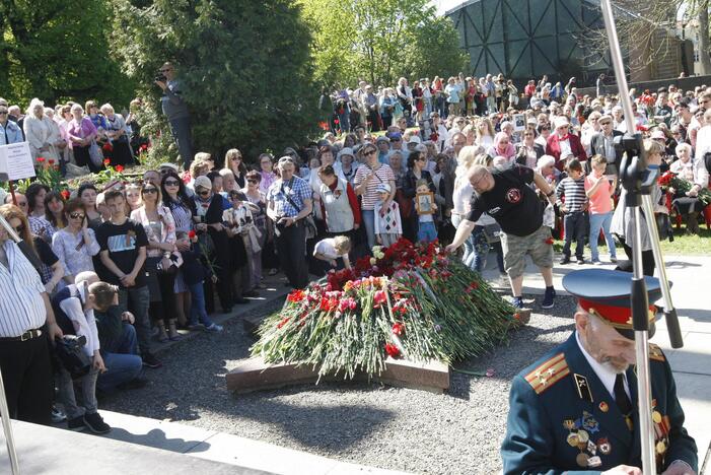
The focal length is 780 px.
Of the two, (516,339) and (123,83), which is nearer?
(516,339)

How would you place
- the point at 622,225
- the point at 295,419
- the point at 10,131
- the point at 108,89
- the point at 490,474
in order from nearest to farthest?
the point at 490,474 → the point at 295,419 → the point at 622,225 → the point at 10,131 → the point at 108,89

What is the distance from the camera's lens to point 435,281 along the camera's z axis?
26.2 ft

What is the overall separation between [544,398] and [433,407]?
150 inches

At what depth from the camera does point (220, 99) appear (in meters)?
13.7

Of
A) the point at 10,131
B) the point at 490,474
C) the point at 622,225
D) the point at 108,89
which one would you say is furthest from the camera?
the point at 108,89

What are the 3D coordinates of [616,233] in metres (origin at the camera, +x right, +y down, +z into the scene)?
(2.75, -0.04, 8.27)

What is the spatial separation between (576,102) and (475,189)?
19.2 m

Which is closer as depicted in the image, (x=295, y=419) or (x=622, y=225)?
(x=295, y=419)

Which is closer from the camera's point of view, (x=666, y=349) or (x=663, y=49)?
(x=666, y=349)

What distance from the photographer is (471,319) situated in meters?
7.86

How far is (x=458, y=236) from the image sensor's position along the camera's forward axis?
323 inches

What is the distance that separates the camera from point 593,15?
44.1 meters

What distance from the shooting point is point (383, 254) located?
840 centimetres

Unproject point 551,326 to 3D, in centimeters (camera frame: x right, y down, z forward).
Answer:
(211, 96, 845)

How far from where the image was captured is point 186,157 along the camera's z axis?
14.2m

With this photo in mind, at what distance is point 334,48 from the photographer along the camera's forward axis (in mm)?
43250

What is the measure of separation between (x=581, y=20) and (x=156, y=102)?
115 ft

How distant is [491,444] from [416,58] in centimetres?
3868

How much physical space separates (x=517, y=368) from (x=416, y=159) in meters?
5.00

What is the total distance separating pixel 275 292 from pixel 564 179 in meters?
4.51

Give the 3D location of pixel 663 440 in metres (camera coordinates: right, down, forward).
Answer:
(1.17, 0.77, 2.99)

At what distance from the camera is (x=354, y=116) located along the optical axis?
84.8 feet
